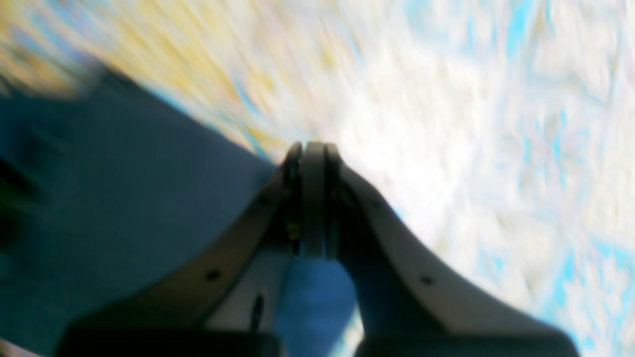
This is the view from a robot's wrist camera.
Q: Taking depth into account, what's the distance between the pale patterned table at (x=471, y=124) and the shirt at (x=123, y=208)? Say it as you would aloud.
A: Twenty-three centimetres.
Q: The point at (x=143, y=18) — depth? Say it as you would aloud.
A: Eighteen centimetres.
Q: Is the point at (x=153, y=66) less than 9 centimetres away from where the picture was taken? True or false?
A: False.
Q: For the log: distance between the point at (x=238, y=16) and the point at (x=153, y=66)? Say it as you would aloud.
A: Six centimetres.
Q: How far from the camera would you say the pale patterned table at (x=471, y=124) is? Say it as you would aloud.
A: Eighteen centimetres.
Q: How far apart are the point at (x=143, y=18) and the point at (x=419, y=116) in real space, point to point? Say it as you would aloud.
A: Nineteen centimetres.
